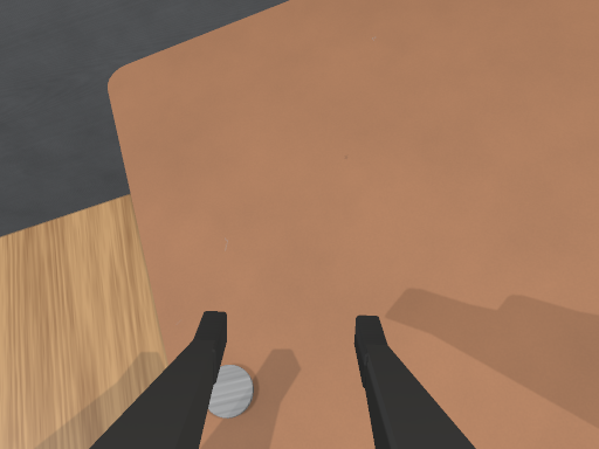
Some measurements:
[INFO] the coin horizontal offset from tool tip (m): left 0.02
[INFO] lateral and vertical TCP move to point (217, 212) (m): left 0.03, up 0.01
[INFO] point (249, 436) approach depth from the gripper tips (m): 0.02
